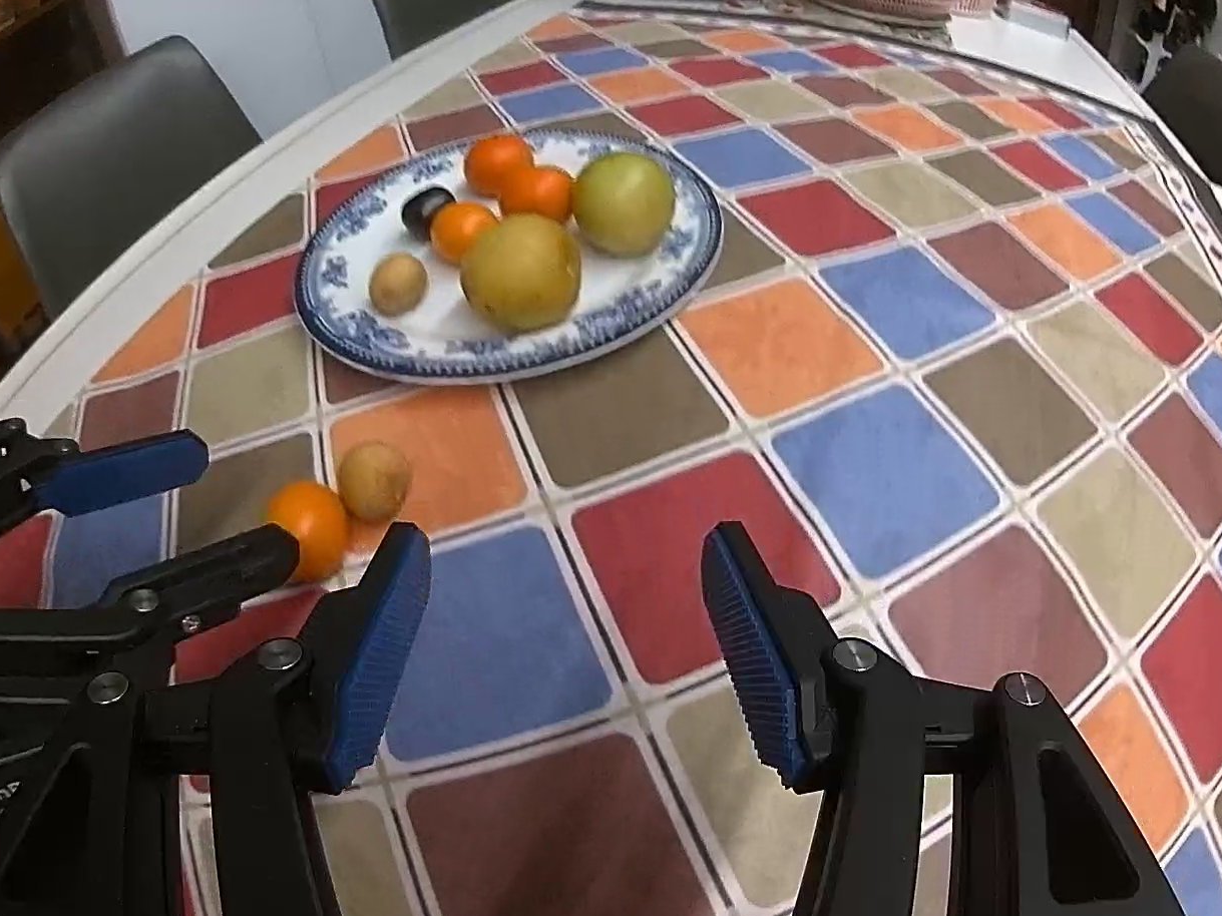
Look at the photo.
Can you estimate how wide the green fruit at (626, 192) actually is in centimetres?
Looks like 4.7 cm.
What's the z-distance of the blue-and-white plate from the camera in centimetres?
25.6 cm or so.
